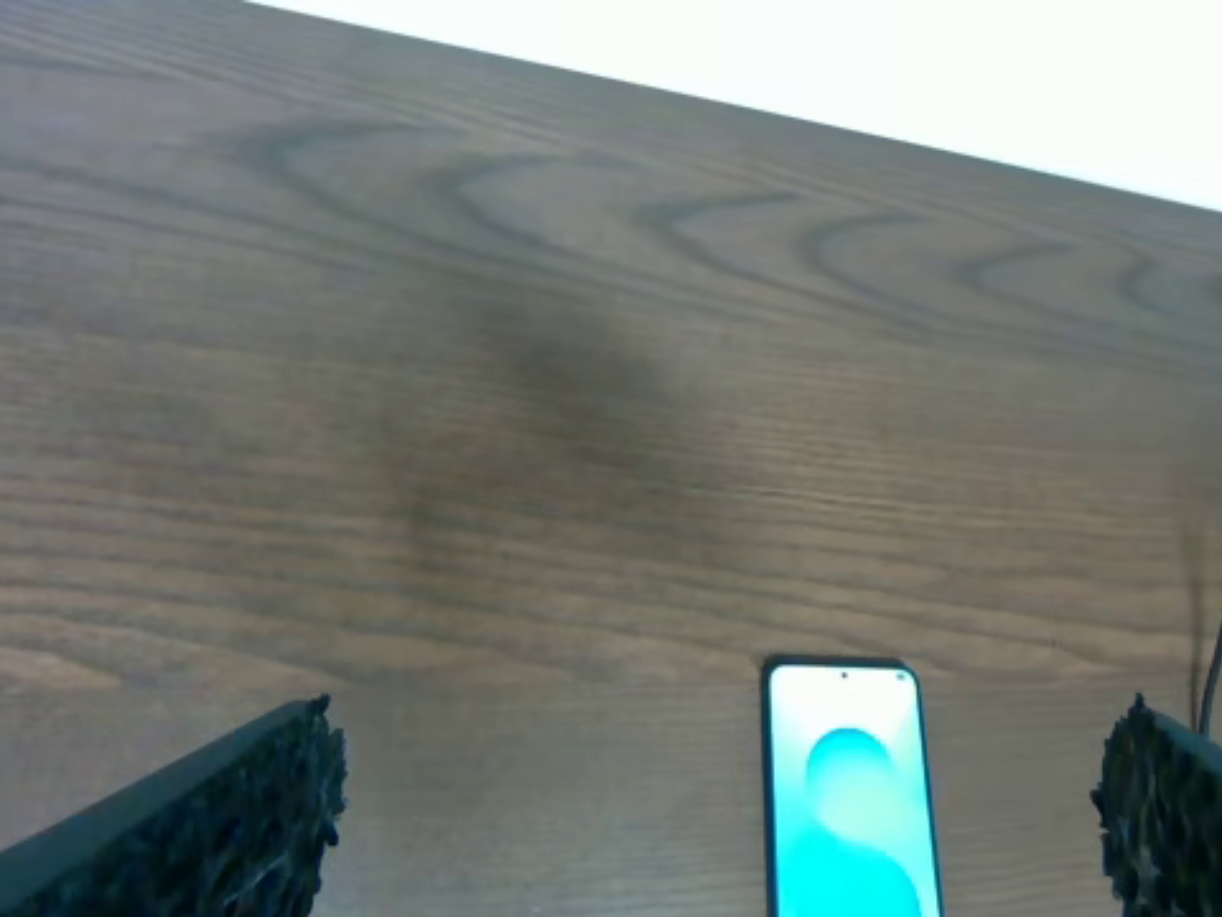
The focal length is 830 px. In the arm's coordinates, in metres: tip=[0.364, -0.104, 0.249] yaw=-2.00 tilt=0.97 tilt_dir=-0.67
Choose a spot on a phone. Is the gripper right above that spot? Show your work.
Phone: pixel (843, 727)
Going straight down, the gripper lands at: (497, 839)
Error right in the picture ~ 0.143 m
Error up in the picture ~ 0.049 m
Picture right, in the arm's axes = (cos(yaw), sin(yaw)) = (cos(-2.00), sin(-2.00)) = (-0.416, -0.909)
Picture up, in the arm's axes = (-sin(yaw), cos(yaw)) = (0.909, -0.416)
Move = error right * picture right + error up * picture up = 0.143 * (-0.416, -0.909) + 0.049 * (0.909, -0.416) = (-0.015, -0.150) m
New position = tip + move = (0.364, -0.104) + (-0.015, -0.150) = (0.349, -0.254) m
Distance to move = sqrt((-0.015)**2 + (-0.150)**2) = 0.151 m
Lined up (within 0.02 m)? 0.151 >= 0.02, so no
